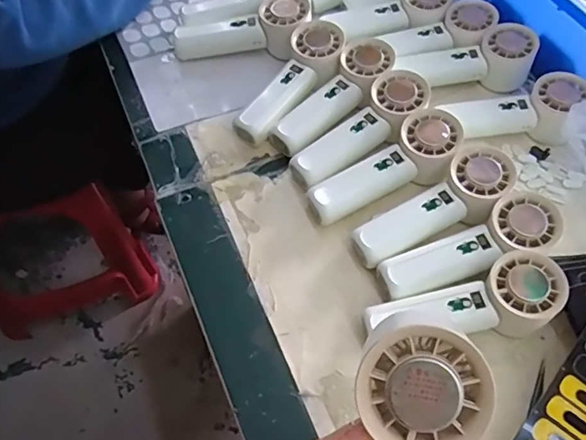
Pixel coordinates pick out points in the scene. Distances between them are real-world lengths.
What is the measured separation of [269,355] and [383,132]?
0.243 meters

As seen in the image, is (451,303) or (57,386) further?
(57,386)

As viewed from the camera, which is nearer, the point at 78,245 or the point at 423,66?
the point at 423,66

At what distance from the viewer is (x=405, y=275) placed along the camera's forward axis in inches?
16.41

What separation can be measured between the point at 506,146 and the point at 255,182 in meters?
0.270

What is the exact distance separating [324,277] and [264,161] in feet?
0.477

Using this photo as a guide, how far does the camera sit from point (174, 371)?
1.107 meters

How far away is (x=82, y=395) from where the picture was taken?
1.118 metres

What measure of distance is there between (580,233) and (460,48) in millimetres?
249

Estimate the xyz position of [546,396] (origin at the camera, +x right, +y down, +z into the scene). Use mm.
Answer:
(185, 128, 360)

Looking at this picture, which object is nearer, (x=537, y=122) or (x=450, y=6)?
(x=537, y=122)

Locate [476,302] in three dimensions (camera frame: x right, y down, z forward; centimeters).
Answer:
(14.4, 6.5, 39.3)

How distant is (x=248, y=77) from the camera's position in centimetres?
61.9

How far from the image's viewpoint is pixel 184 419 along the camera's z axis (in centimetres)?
105.8

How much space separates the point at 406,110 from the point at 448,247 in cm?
15.0

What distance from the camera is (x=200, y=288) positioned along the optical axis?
1.443ft

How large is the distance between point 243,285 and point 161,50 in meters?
0.342

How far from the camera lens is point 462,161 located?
45.9cm

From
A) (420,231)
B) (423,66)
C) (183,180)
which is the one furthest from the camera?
(423,66)

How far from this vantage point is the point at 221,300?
43.3 cm

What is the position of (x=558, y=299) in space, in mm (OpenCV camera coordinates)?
(205, 61, 380)

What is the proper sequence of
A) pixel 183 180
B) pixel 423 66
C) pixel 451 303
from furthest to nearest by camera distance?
pixel 423 66
pixel 183 180
pixel 451 303

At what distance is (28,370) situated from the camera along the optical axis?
115.4 cm
